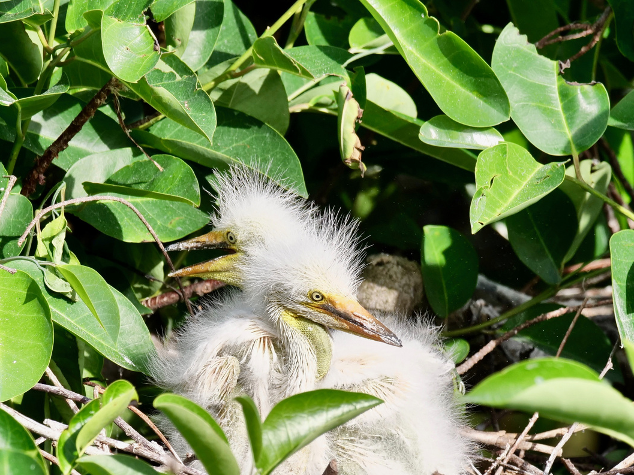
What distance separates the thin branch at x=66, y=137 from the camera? That's 20.2 in.
